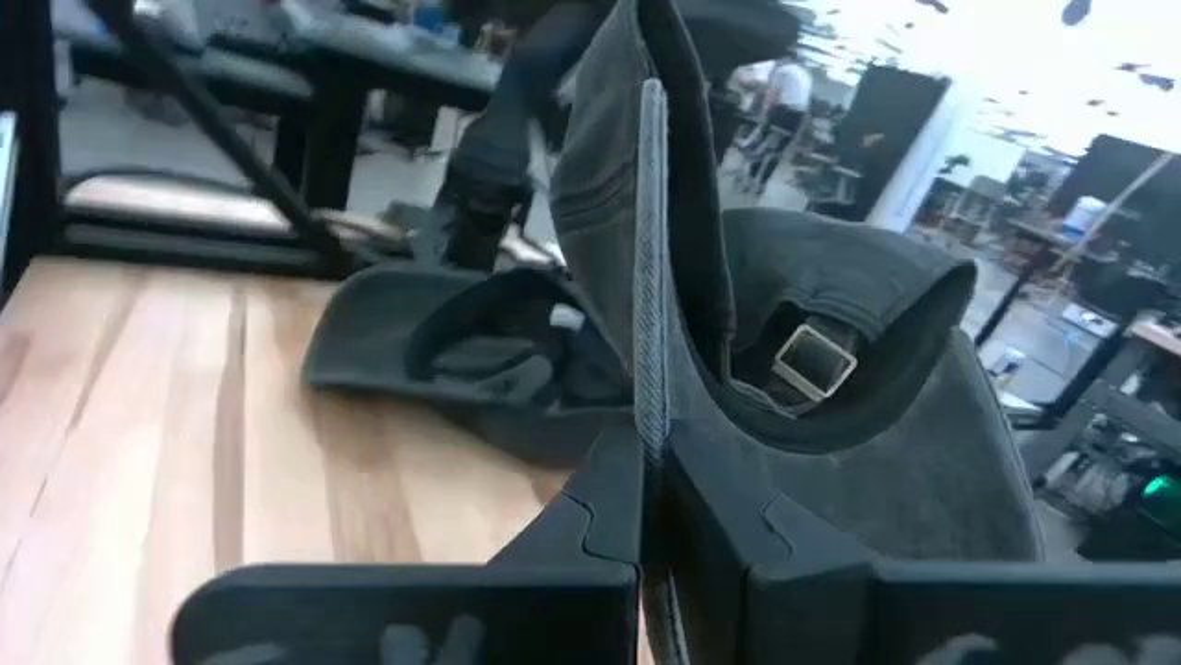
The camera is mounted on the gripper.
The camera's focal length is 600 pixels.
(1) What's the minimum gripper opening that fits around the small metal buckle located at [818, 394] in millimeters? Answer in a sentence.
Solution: Edge to edge, the small metal buckle located at [818, 394] spans 19 mm.
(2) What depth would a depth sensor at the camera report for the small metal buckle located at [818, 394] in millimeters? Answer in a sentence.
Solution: From where the picture was taken, the small metal buckle located at [818, 394] is about 166 mm away.
